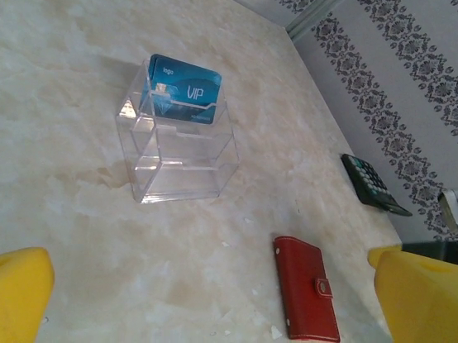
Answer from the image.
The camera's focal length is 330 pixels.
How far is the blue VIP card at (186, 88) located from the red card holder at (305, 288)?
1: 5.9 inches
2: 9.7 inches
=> 2
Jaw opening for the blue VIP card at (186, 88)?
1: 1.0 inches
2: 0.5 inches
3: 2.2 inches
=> 3
